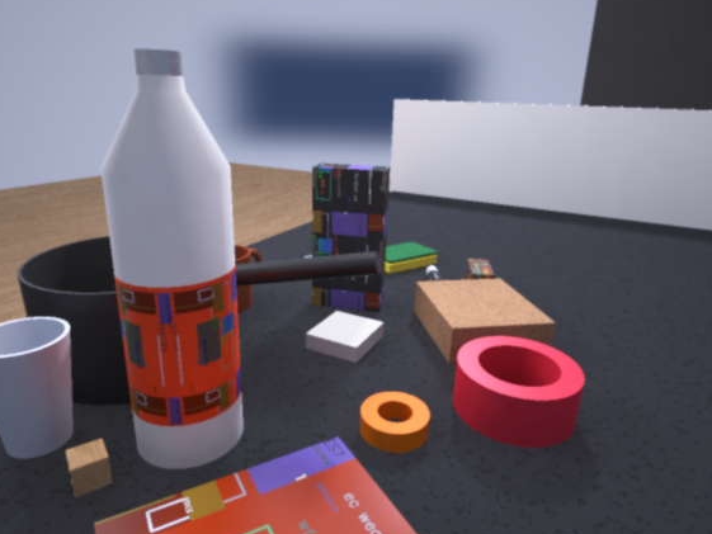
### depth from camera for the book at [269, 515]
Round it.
Approximately 34 cm.

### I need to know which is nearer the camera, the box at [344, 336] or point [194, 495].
Point [194, 495].

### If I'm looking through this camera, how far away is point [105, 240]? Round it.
Approximately 59 cm.

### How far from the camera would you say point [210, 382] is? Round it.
Approximately 38 cm.

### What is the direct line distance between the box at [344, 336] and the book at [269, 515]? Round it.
Approximately 25 cm.

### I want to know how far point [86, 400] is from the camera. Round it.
Approximately 47 cm.

